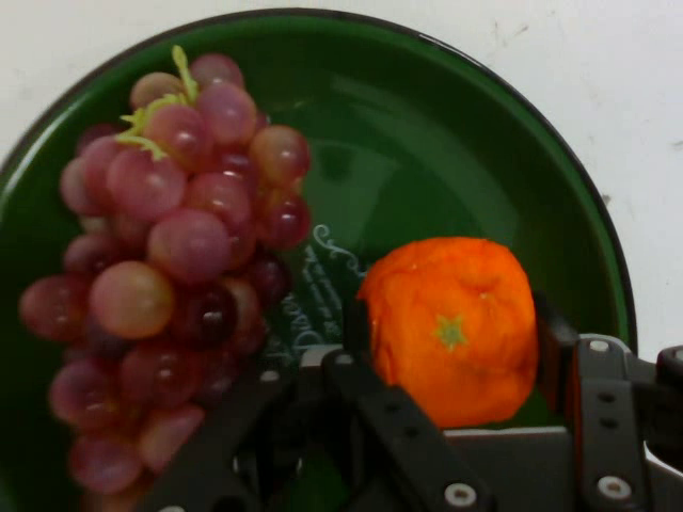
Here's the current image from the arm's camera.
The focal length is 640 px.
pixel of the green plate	(427, 128)
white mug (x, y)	not in this picture
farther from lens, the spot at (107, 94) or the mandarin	the spot at (107, 94)
